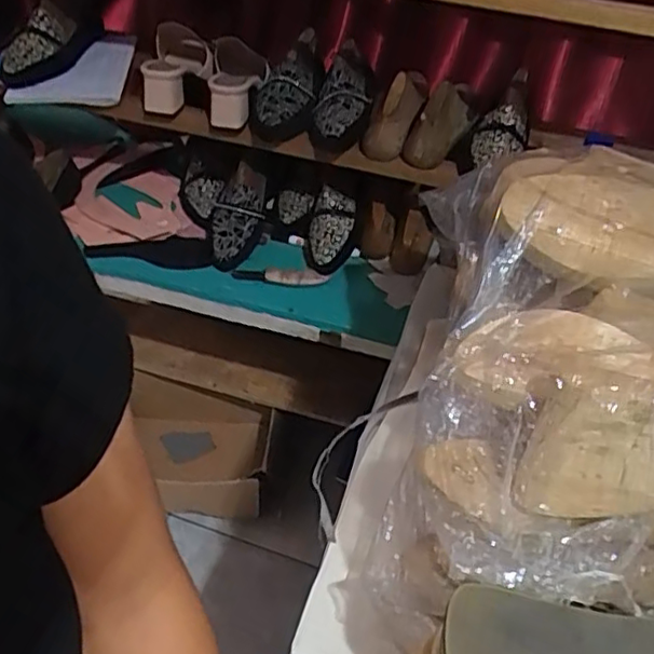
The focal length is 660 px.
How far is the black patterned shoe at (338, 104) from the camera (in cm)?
96.2
